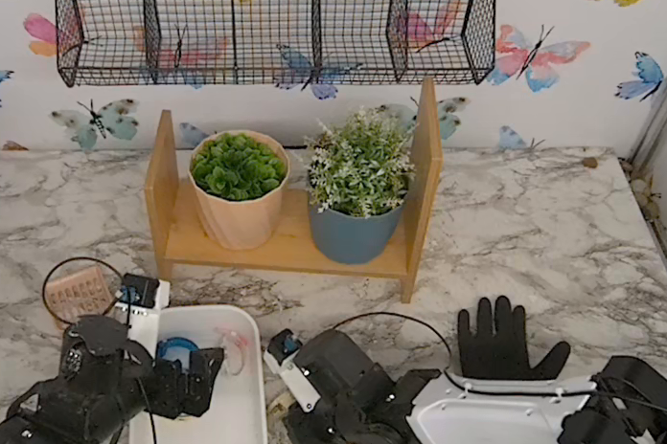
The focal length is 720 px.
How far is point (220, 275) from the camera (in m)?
1.080
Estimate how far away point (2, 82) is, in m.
1.146
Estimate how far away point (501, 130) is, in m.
1.247
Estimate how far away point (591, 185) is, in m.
1.202
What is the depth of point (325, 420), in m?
0.801
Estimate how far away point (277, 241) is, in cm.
103.2
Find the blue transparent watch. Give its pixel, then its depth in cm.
(171, 348), 99.2 cm
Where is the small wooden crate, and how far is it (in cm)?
(87, 293), 105.8 cm
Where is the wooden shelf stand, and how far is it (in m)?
(177, 245), 1.024 m
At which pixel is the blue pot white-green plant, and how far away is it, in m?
(361, 161), 0.895 m
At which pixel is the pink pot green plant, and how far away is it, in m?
(238, 177), 0.946 m
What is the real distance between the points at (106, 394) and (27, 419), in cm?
7.4
